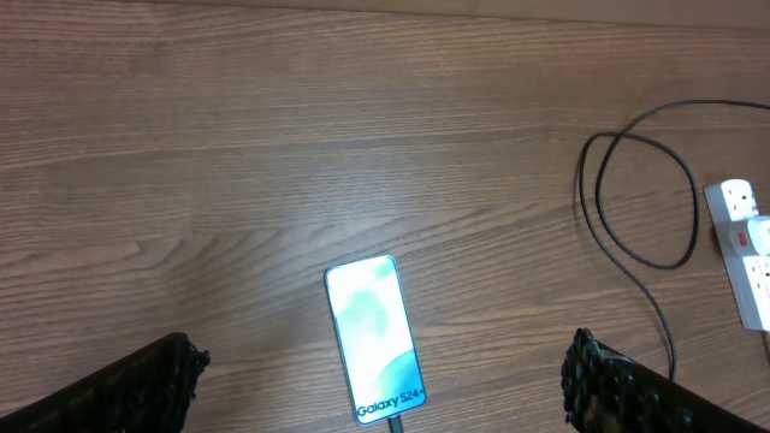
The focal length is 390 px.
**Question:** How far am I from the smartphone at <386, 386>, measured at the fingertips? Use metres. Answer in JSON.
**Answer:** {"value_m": 0.329}

